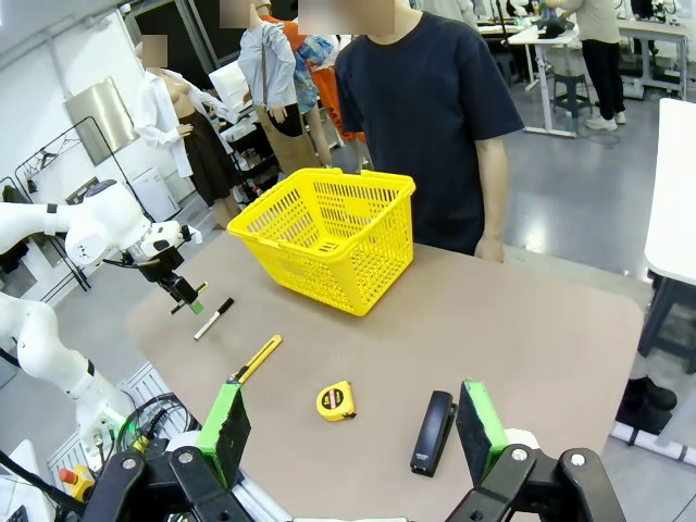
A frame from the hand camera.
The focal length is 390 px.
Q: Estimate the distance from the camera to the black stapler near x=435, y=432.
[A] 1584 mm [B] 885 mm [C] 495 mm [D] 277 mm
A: [C]
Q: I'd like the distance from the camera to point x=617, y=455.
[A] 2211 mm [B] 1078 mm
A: [B]
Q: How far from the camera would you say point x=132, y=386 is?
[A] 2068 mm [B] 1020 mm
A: [B]
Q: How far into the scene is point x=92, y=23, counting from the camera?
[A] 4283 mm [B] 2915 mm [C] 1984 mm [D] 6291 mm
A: [B]
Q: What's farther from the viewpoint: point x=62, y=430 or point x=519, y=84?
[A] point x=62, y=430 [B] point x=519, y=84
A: [B]
